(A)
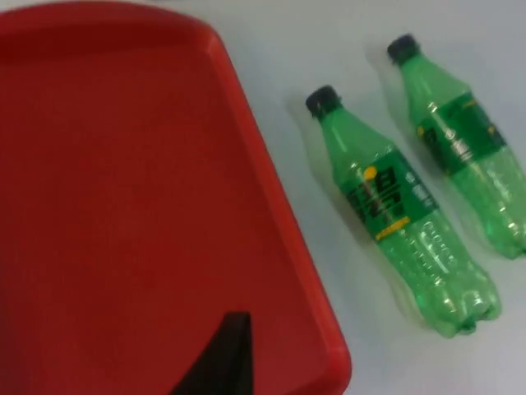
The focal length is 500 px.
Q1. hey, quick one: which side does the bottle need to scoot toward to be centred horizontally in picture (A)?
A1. left

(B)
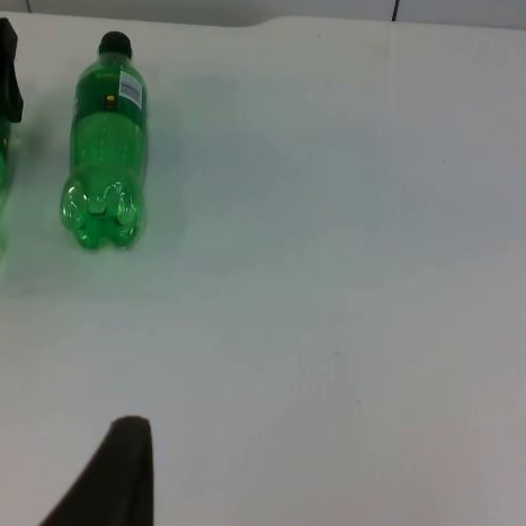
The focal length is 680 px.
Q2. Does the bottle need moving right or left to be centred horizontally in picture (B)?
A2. right

